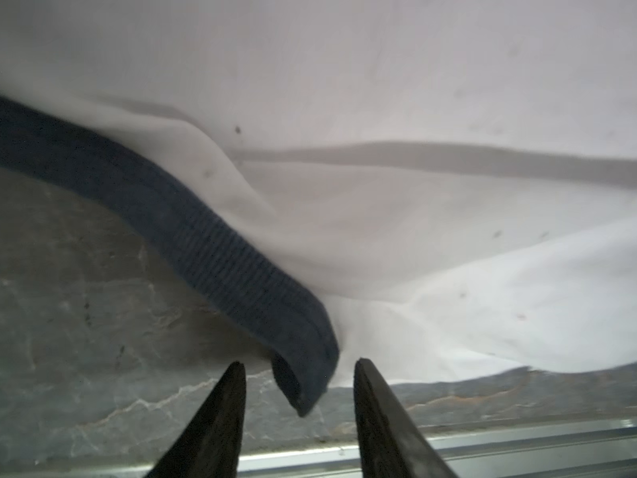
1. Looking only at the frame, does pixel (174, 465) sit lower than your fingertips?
Yes.
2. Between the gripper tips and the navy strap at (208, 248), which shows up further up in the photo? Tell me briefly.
The navy strap at (208, 248) is further up in the photo.
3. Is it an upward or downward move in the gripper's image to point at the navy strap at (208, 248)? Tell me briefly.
The gripper should go up.
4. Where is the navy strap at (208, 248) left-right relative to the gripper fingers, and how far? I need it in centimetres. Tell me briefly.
3.0 cm left.
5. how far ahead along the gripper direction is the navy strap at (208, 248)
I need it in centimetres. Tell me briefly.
The navy strap at (208, 248): 1.7 cm.
